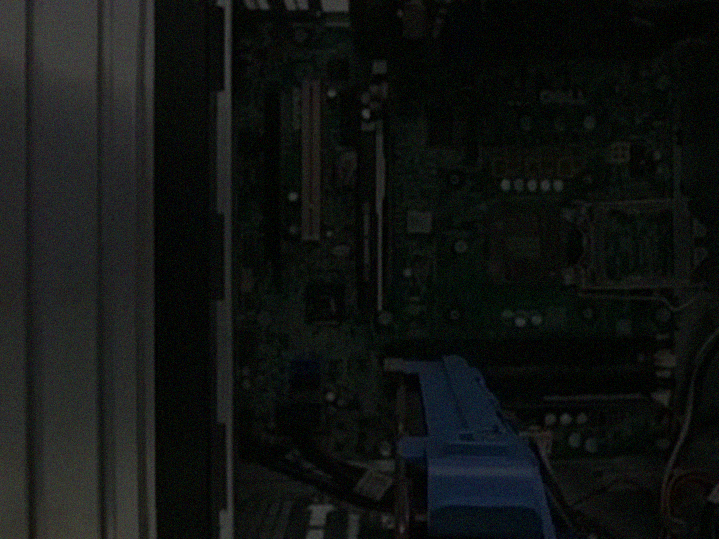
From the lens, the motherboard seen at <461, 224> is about 45.5 cm away.
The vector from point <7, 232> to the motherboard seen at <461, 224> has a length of 25.7 cm.
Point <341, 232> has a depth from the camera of 45.3 cm.
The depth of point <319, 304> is 45.2 cm.
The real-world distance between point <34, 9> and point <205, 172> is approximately 24.8 cm.
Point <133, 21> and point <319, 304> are 19.5 cm apart.
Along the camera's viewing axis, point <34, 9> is 47.5 cm out.
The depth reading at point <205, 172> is 29.7 cm.
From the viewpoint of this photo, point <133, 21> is 47.5 cm away.
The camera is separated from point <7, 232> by 47.6 cm.
